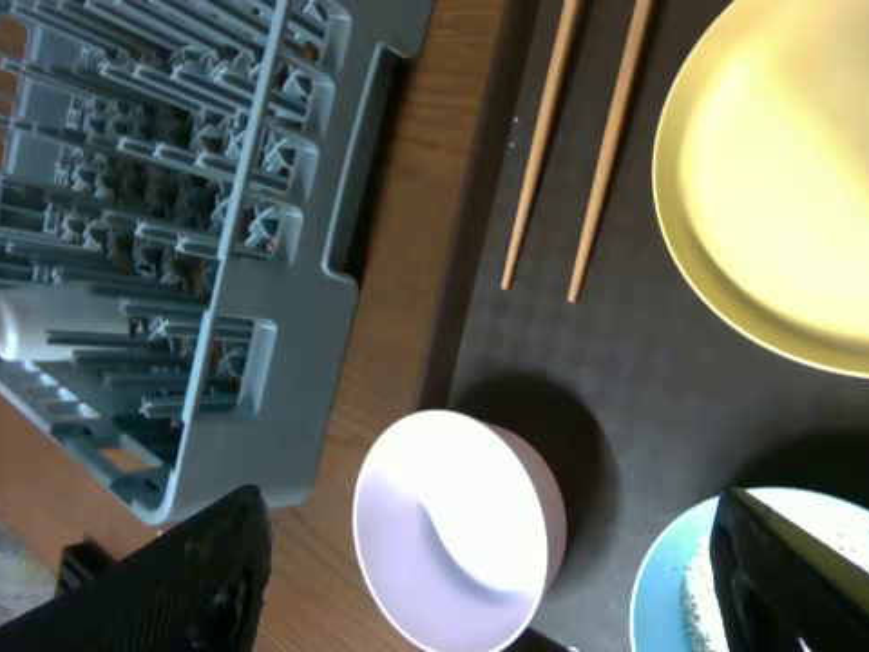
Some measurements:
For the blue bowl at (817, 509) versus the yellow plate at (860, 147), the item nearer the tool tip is the blue bowl.
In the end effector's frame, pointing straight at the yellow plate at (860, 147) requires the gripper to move up.
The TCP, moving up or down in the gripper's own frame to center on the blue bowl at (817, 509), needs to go 2.9 inches down.
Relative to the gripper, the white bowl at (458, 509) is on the left.
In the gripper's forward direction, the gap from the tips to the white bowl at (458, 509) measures 7.5 inches.
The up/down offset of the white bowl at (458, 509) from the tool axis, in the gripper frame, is 6.5 inches down.
